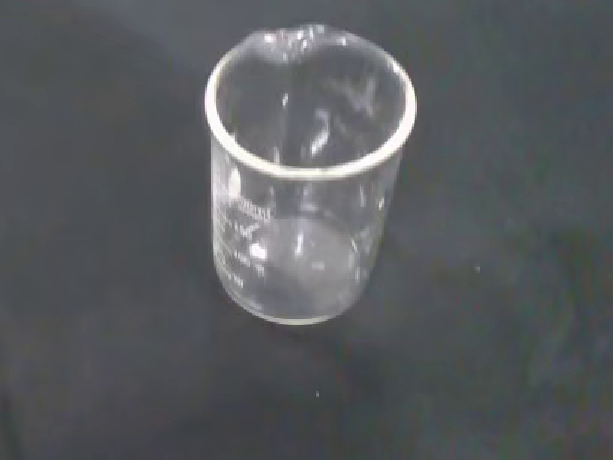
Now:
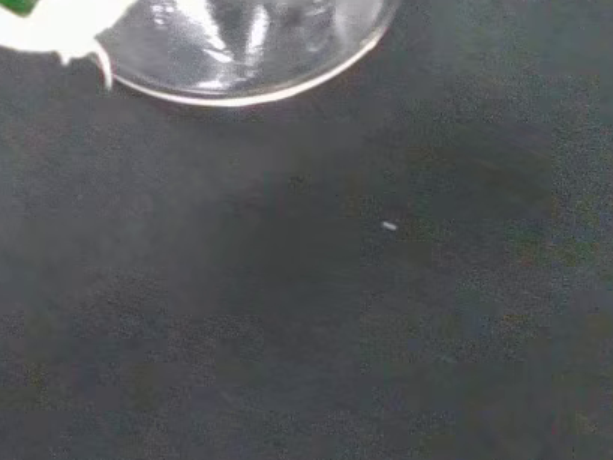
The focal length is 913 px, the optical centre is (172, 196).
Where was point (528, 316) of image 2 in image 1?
[375, 444]
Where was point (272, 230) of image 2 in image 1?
[273, 392]
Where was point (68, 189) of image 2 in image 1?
[187, 363]
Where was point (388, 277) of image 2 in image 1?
[320, 420]
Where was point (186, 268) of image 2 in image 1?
[235, 406]
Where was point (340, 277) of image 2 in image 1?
[300, 418]
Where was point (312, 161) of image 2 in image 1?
[295, 361]
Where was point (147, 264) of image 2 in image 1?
[218, 402]
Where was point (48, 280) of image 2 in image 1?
[176, 405]
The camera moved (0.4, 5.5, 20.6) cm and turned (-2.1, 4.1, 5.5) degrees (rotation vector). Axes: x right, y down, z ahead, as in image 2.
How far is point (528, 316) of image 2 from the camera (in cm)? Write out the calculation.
In image 1: (375, 444)
Lens distortion: small
Corrected for the turn = (375, 444) rotated by (2.1, -4.1, -5.5) degrees = (327, 388)
Disparity in x = 327 - 528 = -201 px
Pixels from centre = 327 - 172 = 155 px
Depth = (focal length × move right - pixels from centre × move ahead) / disparity = (913 × 0.4 - 155 × 20.6) / (-201) = (365.2 - 3193) / (-201) = -2827.8 / (-201) = 14.1 cm
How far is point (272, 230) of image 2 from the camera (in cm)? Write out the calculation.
In image 1: (273, 392)
Lens distortion: small
Corrected for the turn = (273, 392) rotated by (2.1, -4.1, -5.5) degrees = (223, 349)
Disparity in y = 349 - 230 = 119 px
Pixels from centre = 349 - 196 = 153 px
Depth = (focal length × move down - pixels from centre × move ahead) / disparity = (913 × 5.5 - 153 × 20.6) / 119 = (5021.5 - 3151.8) / 119 = 1869.7 / 119 = 15.7 cm
